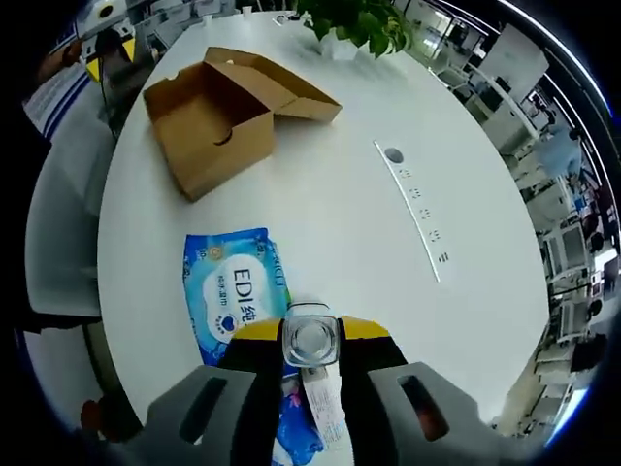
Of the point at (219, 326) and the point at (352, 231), the point at (352, 231) is lower.
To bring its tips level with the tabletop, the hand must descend 12.9 centimeters.
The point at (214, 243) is 4.7 centimeters above the tabletop.
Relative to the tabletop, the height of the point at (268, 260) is 3.9 centimeters.
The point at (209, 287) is 4.5 centimeters above the tabletop.
